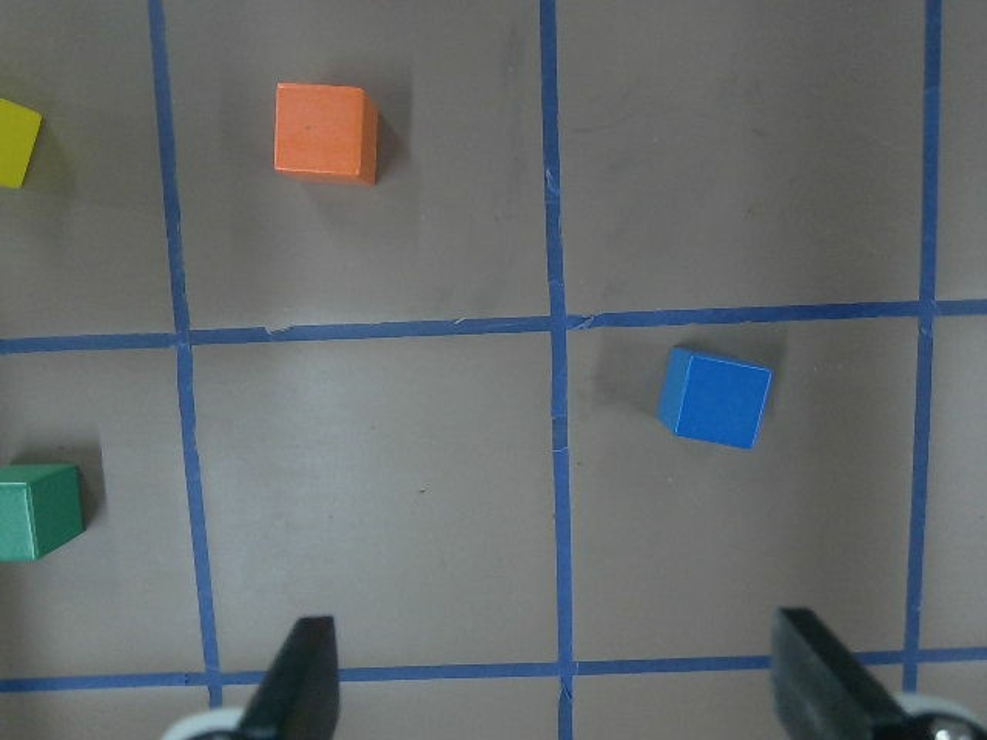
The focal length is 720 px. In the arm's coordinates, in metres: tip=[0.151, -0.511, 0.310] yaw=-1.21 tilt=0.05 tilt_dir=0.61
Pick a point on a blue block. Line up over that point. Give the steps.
Blue block: at (714, 396)
Where the gripper would land: (522, 428)
Gap right in the image ~ 0.111 m
Gap up in the image ~ 0.023 m
Image right, in the arm's axes = (cos(yaw), sin(yaw)) = (cos(-1.21), sin(-1.21)) = (0.353, -0.936)
Image up, in the arm's axes = (-sin(yaw), cos(yaw)) = (0.936, 0.353)
Move = gap right * image right + gap up * image up = 0.111 * (0.353, -0.936) + 0.023 * (0.936, 0.353) = (0.061, -0.096) m
Goal = tip + move = (0.151, -0.511) + (0.061, -0.096) = (0.212, -0.607) m
Length of the move = sqrt(0.061**2 + (-0.096)**2) = 0.114 m
Lined up before the move (within 0.02 m)? 0.114 >= 0.02, so no
